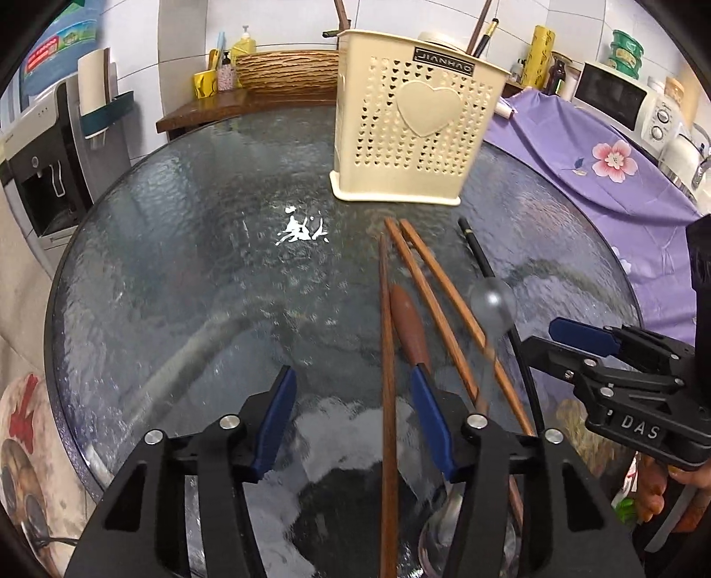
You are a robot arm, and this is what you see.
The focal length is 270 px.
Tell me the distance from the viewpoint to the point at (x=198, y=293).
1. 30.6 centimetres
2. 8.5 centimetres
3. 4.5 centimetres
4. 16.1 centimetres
4. 16.1 centimetres
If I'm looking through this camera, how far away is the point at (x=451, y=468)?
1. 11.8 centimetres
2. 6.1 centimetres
2. 6.1 centimetres
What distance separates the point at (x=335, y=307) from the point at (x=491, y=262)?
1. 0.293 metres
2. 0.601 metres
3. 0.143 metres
3. 0.143 metres
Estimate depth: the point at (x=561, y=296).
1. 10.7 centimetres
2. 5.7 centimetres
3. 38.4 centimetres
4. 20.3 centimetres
4. 20.3 centimetres
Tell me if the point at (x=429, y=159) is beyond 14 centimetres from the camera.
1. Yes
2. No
1. Yes
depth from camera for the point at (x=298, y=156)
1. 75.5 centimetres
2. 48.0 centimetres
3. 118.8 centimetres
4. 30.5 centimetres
4. 30.5 centimetres
